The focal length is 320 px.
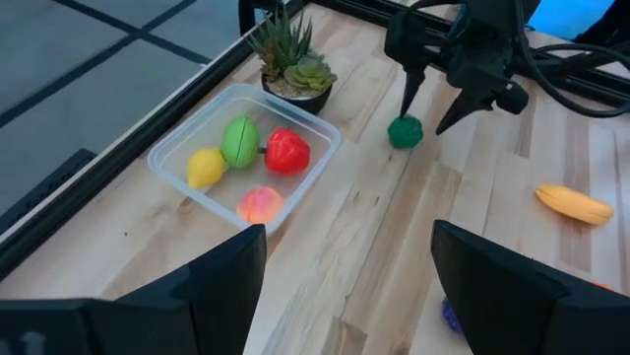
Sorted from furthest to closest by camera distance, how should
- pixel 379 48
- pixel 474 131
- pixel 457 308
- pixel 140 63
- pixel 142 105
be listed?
1. pixel 140 63
2. pixel 142 105
3. pixel 379 48
4. pixel 474 131
5. pixel 457 308

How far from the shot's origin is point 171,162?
1.398 ft

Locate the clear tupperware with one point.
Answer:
[232,181]

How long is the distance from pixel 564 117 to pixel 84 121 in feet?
6.198

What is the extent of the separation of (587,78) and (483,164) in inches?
13.13

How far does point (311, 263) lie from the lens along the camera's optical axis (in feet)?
1.197

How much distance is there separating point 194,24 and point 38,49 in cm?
89.7

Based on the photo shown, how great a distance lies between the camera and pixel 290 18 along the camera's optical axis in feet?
2.114

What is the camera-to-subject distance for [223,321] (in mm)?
73

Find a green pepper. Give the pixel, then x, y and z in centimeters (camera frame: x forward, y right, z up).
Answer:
(404, 130), at (45.6, 12.3, 7.2)

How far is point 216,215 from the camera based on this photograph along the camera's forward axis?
388 millimetres

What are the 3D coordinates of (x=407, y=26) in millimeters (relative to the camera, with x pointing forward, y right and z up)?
(382, 107, 186)

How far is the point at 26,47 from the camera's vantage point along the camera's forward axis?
6.067ft

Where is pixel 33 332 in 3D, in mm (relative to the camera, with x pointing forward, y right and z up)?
(37, -33, -18)

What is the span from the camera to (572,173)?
0.480 metres

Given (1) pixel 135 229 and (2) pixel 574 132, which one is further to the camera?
(2) pixel 574 132

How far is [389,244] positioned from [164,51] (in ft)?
6.697

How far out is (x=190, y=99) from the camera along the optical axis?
47.9 centimetres

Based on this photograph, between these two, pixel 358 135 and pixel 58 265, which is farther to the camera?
pixel 358 135
